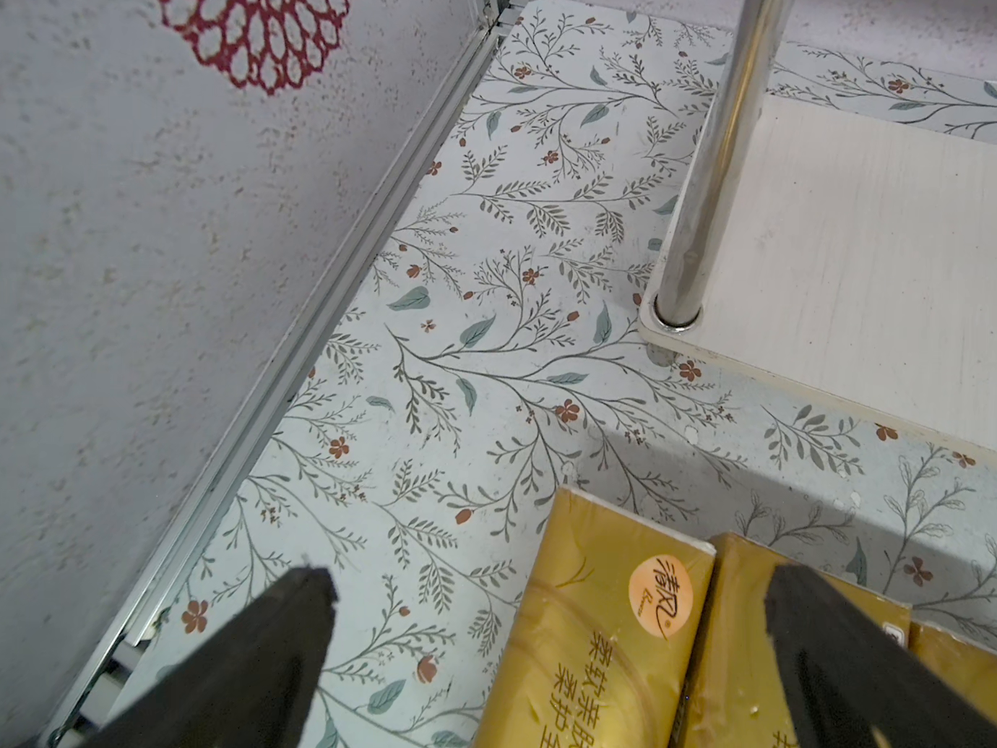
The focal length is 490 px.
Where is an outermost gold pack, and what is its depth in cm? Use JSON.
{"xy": [592, 666], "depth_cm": 21.2}
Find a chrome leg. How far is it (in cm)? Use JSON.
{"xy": [689, 251], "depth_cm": 22.3}
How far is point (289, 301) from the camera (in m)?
0.413
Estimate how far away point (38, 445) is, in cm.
27.3
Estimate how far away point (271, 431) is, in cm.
34.8
